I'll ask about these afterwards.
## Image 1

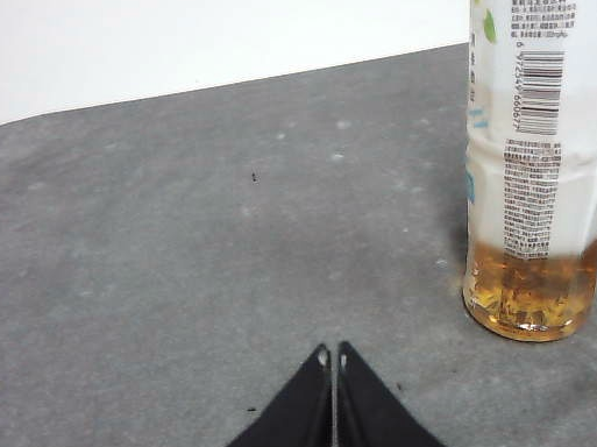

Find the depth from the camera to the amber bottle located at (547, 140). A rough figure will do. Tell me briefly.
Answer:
Its depth is about 21 cm.
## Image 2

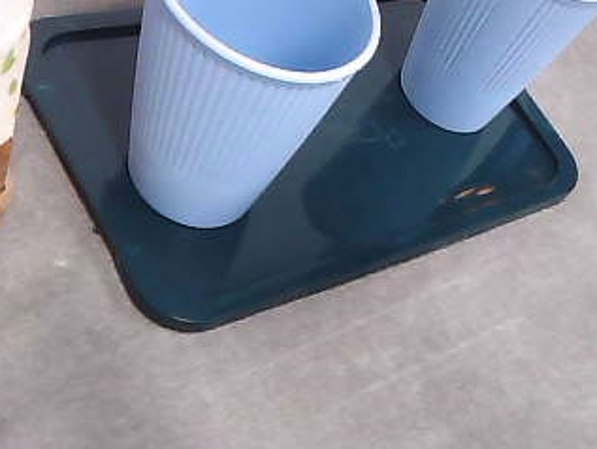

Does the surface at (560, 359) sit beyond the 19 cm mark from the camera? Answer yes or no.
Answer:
Yes.
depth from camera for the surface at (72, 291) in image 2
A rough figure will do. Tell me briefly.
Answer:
It's 34 cm away.
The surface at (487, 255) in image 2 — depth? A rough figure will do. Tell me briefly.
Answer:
43 cm from the camera.
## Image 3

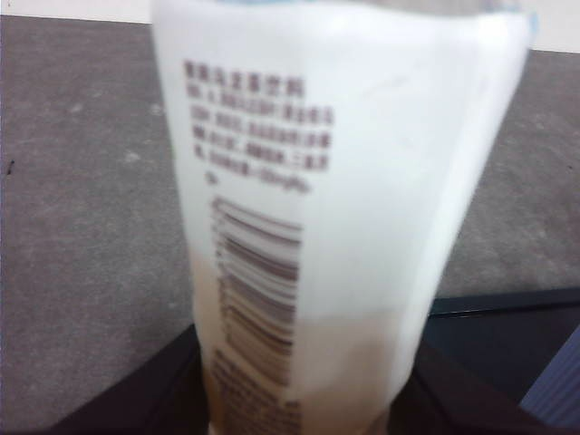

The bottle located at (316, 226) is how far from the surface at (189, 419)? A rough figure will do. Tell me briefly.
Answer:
6 cm or so.
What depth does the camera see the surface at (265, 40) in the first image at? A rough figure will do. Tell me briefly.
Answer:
About 66 cm.
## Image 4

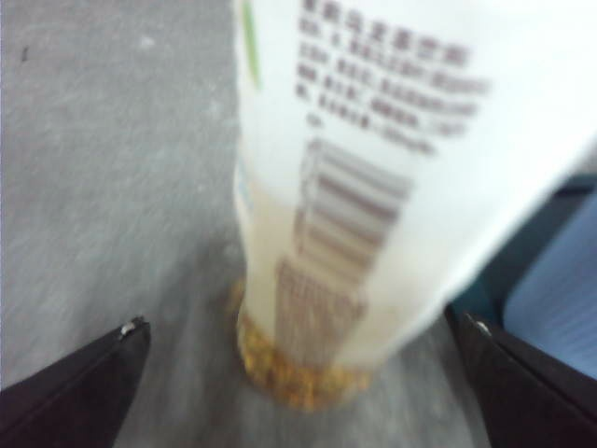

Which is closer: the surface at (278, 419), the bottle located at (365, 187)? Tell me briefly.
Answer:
It looks like the bottle located at (365, 187) is nearer.
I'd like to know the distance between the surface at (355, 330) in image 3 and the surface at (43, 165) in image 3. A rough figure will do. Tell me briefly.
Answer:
~30 cm
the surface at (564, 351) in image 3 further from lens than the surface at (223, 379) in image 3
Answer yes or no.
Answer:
Yes.
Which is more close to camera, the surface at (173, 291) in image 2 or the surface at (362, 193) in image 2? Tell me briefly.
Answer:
That would be the surface at (173, 291) in image 2.
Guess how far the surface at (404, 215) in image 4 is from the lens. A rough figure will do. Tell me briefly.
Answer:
7 cm from the camera.
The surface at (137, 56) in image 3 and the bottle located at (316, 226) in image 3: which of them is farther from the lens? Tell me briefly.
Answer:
The surface at (137, 56) in image 3 is further.
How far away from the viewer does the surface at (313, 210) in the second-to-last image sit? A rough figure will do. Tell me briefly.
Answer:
That's 6 cm.
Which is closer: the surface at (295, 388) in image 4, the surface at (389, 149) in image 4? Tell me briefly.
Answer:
That would be the surface at (389, 149) in image 4.
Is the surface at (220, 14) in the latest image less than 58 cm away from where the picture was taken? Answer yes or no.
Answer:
Yes.
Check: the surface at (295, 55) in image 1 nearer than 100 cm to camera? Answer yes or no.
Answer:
Yes.
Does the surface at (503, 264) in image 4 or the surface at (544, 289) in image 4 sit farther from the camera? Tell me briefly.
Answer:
I'd go with the surface at (503, 264) in image 4.
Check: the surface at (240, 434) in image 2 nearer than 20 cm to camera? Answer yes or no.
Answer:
No.
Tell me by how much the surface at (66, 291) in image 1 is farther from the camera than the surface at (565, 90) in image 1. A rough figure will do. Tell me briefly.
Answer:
The gap is 17 cm.
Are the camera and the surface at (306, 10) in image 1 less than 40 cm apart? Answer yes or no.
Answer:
No.
